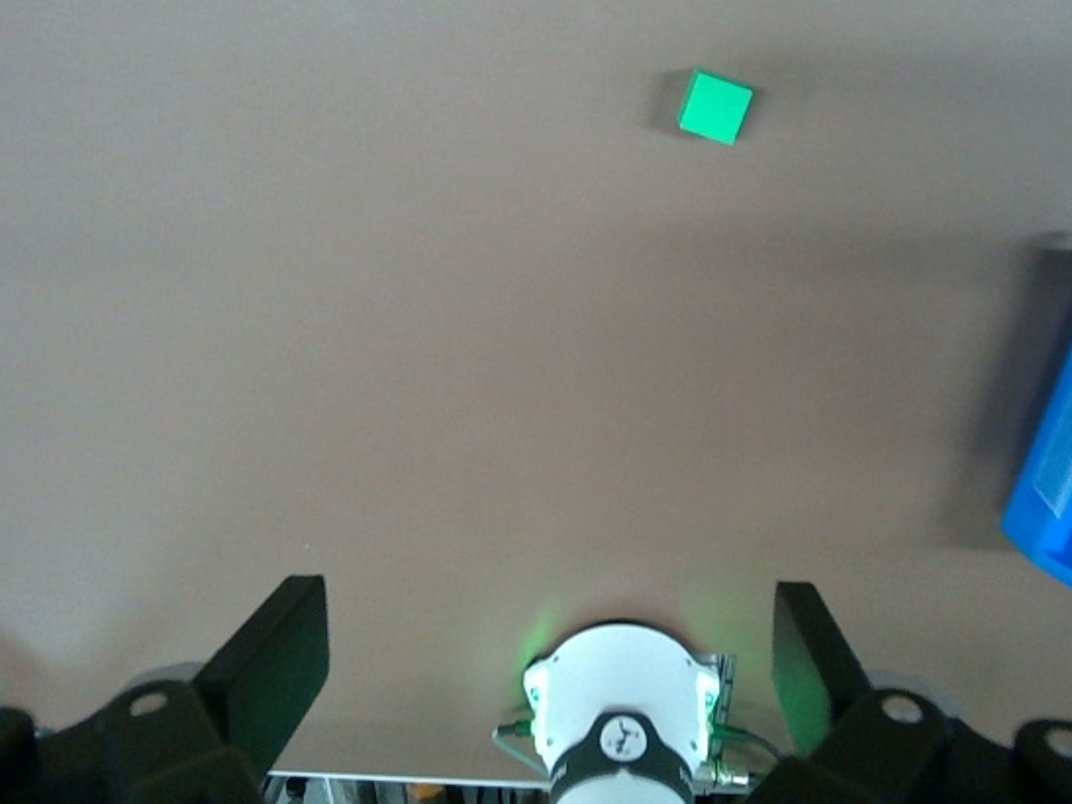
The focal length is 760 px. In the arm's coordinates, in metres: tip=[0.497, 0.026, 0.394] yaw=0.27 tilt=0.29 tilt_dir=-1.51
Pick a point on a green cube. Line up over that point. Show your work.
Green cube: pixel (714, 108)
Spot straight below the gripper: (618, 222)
Offset right in the image ~ 0.061 m
Offset up in the image ~ 0.079 m
Image right, in the arm's axes = (cos(yaw), sin(yaw)) = (cos(0.27), sin(0.27)) = (0.964, 0.267)
Image up, in the arm's axes = (-sin(yaw), cos(yaw)) = (-0.267, 0.964)
Move = offset right * image right + offset up * image up = 0.061 * (0.964, 0.267) + 0.079 * (-0.267, 0.964) = (0.038, 0.092) m
Goal = tip + move = (0.497, 0.026) + (0.038, 0.092) = (0.535, 0.118) m
Length of the move = sqrt(0.038**2 + 0.092**2) = 0.100 m
Lined up before the move (within 0.02 m)? 0.100 >= 0.02, so no
